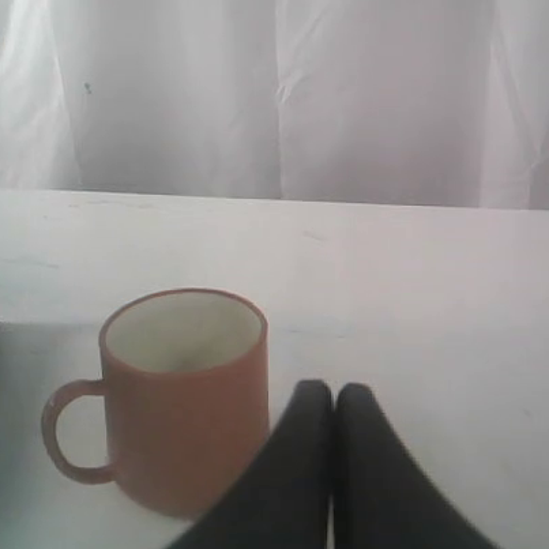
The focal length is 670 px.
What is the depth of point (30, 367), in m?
0.45
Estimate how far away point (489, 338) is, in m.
0.51
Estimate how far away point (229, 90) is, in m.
0.78
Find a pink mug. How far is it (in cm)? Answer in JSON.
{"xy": [183, 397], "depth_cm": 30.7}
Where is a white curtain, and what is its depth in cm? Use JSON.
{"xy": [309, 78], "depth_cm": 76.7}
